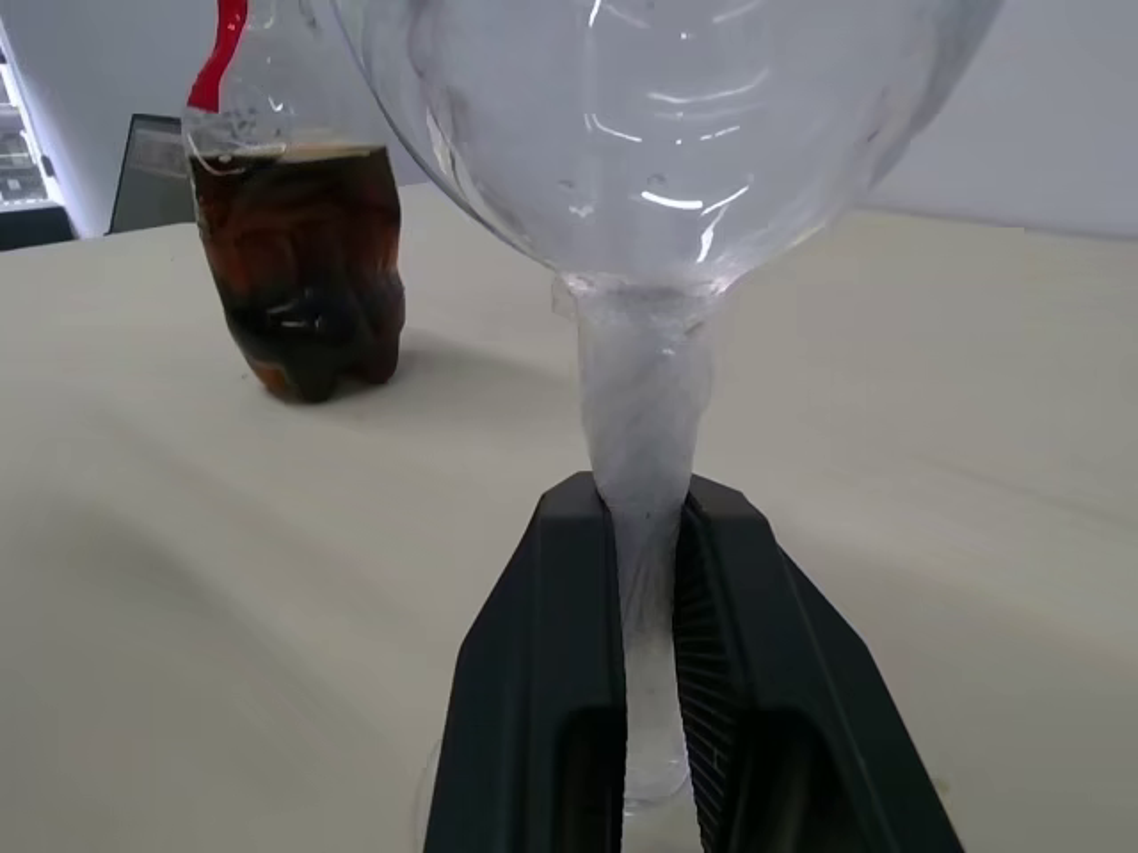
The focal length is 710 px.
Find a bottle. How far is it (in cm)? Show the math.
Pixel: (281, 123)
Edge pixels: (198, 212), (393, 180)
Size in pixels = √((393 - 198)² + (212 - 180)²) = 198 px
Real size ≈ 7.3 cm
Distance from the camera = focal length · real size / size in pixels = 710 · 7.3 / 198 = 26.2 cm
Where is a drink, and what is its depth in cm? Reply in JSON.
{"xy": [297, 230], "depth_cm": 26.0}
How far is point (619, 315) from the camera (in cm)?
8.0
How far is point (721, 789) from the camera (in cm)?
6.5
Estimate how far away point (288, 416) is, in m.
0.30
